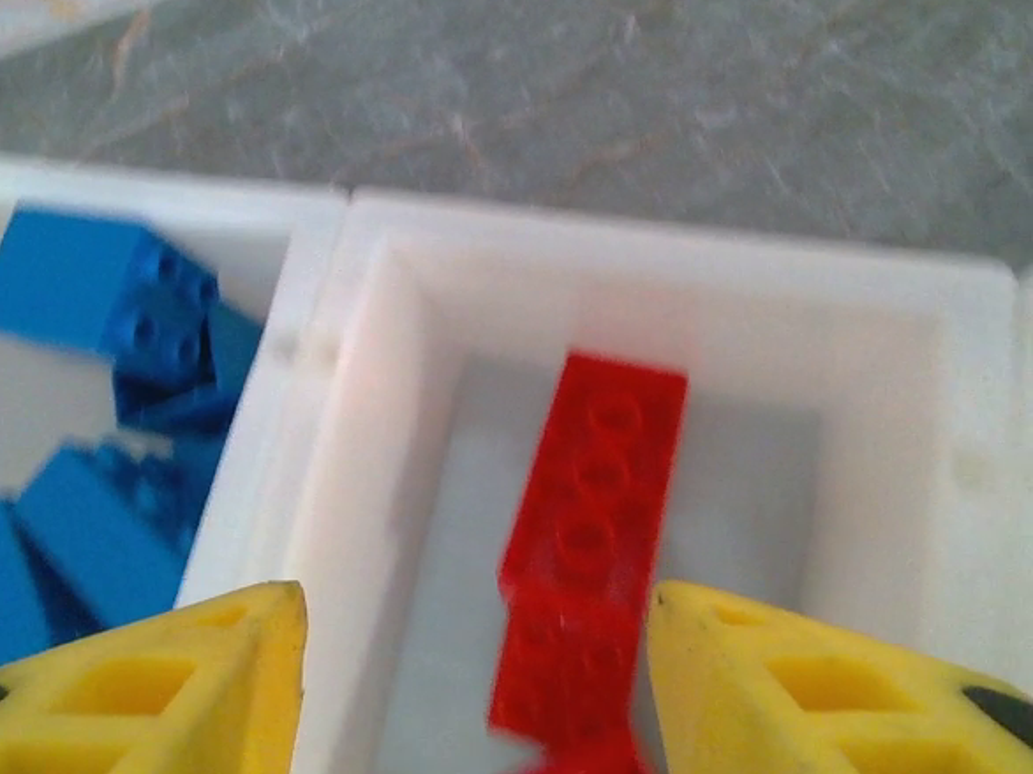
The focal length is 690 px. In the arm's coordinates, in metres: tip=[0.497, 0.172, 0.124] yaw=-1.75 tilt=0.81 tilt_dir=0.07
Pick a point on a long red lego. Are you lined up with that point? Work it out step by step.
Long red lego: at (596, 520)
Going straight down, the gripper lands at: (547, 603)
Error right in the image ≈ 0.011 m
Error up in the image ≈ 0.018 m
Image right, in the arm's axes = (cos(yaw), sin(yaw)) = (cos(-1.75), sin(-1.75)) = (-0.178, -0.984)
Image up, in the arm's axes = (-sin(yaw), cos(yaw)) = (0.984, -0.178)
Move = error right × image right + error up × image up = 0.011 × (-0.178, -0.984) + 0.018 × (0.984, -0.178) = (0.016, -0.014) m
Goal = tip + move = (0.497, 0.172) + (0.016, -0.014) = (0.513, 0.158) m
Distance to move = √(0.016² + (-0.014)²) = 0.021 m
Lined up (within 0.02 m)? 0.021 ≥ 0.02, so no
